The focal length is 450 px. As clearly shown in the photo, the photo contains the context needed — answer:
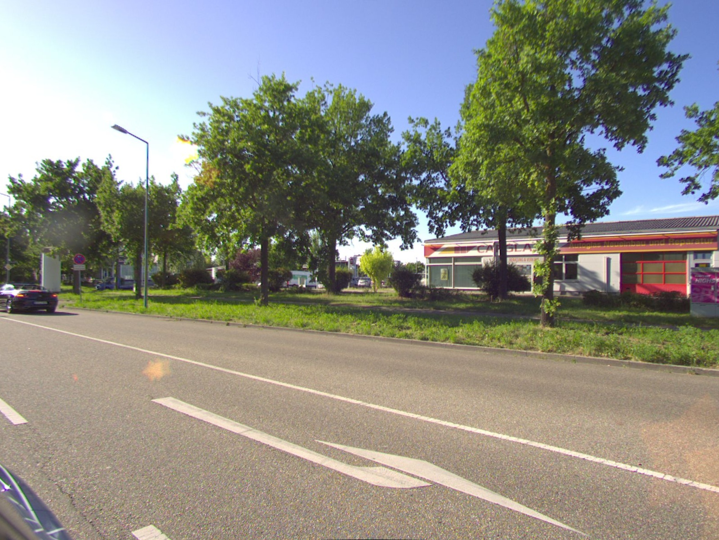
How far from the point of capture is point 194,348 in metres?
10.6

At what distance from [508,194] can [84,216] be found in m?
31.8

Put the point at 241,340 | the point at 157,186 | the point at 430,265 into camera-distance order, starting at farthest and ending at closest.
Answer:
the point at 430,265, the point at 157,186, the point at 241,340

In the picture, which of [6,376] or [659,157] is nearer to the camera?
[6,376]

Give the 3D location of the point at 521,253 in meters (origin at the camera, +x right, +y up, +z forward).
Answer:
(11.68, 1.16, 31.75)

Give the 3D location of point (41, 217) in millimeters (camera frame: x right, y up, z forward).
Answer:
(-22055, 3548, 31929)

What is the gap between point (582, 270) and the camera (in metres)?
29.2

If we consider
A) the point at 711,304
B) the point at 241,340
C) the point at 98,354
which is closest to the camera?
the point at 98,354

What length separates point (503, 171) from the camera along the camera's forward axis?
1370 cm

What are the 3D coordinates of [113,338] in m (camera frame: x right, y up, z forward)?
(-6.64, -1.81, 12.41)

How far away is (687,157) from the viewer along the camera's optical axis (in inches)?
639

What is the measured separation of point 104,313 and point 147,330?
10.1m

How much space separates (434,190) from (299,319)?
347 inches

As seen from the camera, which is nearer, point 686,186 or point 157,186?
point 686,186

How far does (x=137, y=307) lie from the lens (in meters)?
24.3

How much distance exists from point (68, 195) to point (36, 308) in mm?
16919

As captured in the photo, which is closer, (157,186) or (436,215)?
(436,215)

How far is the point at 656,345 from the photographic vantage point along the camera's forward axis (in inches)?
362

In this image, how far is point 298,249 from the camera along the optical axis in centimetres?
1764

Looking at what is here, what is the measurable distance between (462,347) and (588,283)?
22061 mm

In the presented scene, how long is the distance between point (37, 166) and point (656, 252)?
1679 inches

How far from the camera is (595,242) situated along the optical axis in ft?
93.9

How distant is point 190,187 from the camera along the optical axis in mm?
21262
